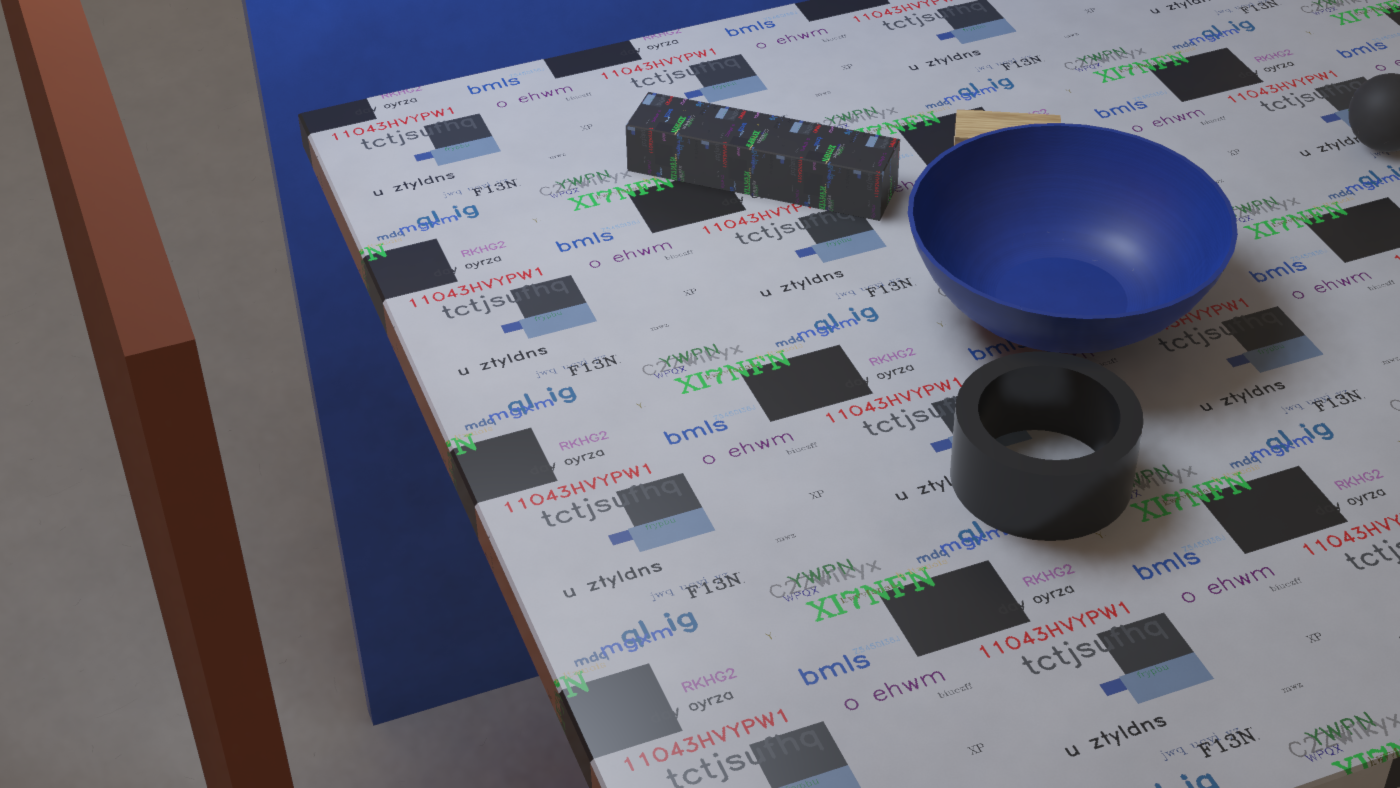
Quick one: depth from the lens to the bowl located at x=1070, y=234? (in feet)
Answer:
4.4 ft.
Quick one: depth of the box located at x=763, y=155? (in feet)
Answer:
4.5 ft.
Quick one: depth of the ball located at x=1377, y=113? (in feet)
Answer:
4.5 ft.
